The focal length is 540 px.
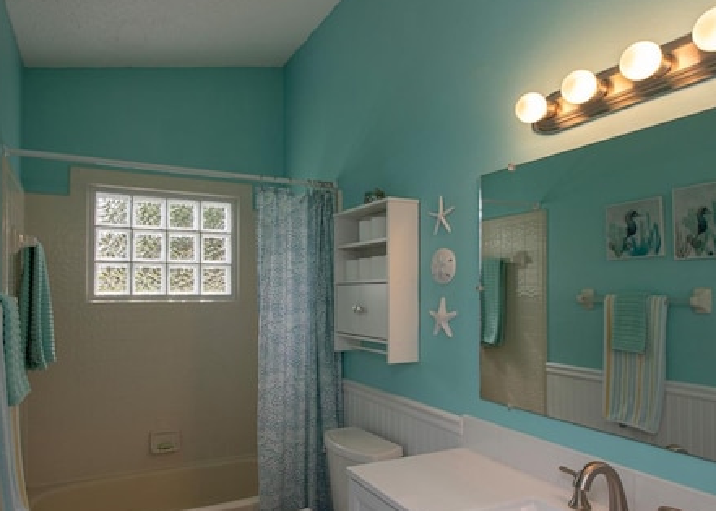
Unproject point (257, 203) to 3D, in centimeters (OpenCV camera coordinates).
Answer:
(-48, -24, 259)

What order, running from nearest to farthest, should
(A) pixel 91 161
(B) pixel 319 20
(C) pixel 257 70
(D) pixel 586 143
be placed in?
1. (D) pixel 586 143
2. (A) pixel 91 161
3. (B) pixel 319 20
4. (C) pixel 257 70

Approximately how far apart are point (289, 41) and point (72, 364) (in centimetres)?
226

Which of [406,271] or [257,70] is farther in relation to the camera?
[257,70]

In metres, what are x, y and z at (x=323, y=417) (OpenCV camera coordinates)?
(-0.17, 0.81, 2.62)

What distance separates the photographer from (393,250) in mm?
2161

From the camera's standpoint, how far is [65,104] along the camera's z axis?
10.5 feet

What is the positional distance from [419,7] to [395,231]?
0.92 meters

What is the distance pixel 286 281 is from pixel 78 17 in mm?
1549

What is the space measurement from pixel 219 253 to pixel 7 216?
1.41 meters

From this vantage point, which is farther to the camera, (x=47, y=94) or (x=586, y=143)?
(x=47, y=94)

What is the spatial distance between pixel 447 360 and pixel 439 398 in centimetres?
16

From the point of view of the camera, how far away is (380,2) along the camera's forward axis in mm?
2547

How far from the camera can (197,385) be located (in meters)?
3.37

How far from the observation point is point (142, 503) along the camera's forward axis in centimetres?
314

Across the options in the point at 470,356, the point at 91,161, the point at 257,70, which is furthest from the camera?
the point at 257,70

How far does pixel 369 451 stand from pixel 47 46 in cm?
258

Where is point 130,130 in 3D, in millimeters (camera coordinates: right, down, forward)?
(-1371, -746, 3344)

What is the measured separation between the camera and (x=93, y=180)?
320 cm

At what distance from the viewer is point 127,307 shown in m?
3.24

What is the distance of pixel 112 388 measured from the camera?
124 inches

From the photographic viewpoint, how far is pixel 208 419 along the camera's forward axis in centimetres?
338

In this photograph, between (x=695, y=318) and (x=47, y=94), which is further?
(x=47, y=94)
